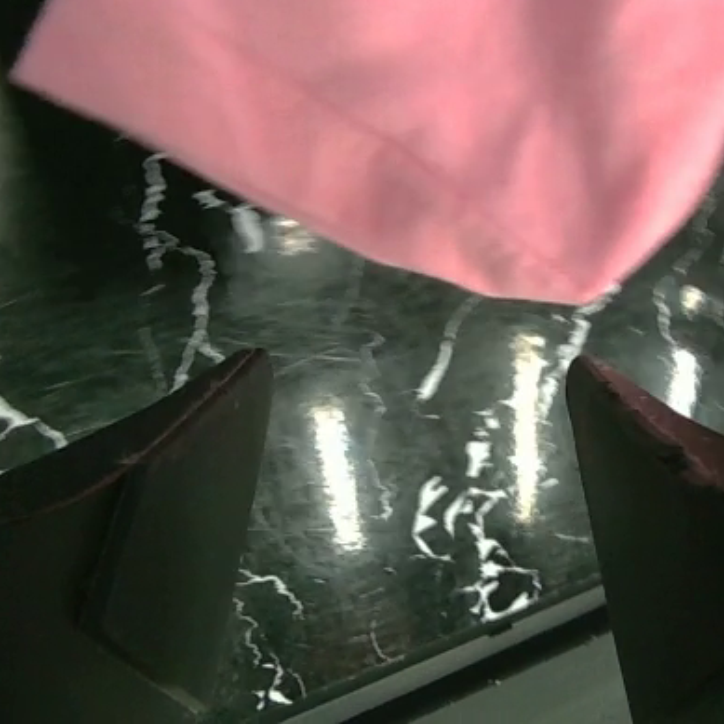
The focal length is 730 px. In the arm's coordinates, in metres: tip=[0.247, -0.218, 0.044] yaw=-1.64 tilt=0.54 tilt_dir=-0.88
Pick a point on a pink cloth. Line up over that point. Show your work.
Pink cloth: pixel (477, 53)
Where the gripper would land: (361, 296)
Gap right in the image ~ 0.025 m
Gap up in the image ~ 0.059 m
Image right, in the arm's axes = (cos(yaw), sin(yaw)) = (cos(-1.64), sin(-1.64)) = (-0.069, -0.998)
Image up, in the arm's axes = (-sin(yaw), cos(yaw)) = (0.998, -0.069)
Move = gap right * image right + gap up * image up = 0.025 * (-0.069, -0.998) + 0.059 * (0.998, -0.069) = (0.057, -0.029) m
New position = tip + move = (0.247, -0.218) + (0.057, -0.029) = (0.304, -0.247) m
Length of the move = sqrt(0.057**2 + (-0.029)**2) = 0.064 m
Already lined up (within 0.02 m)? 0.064 >= 0.02, so no
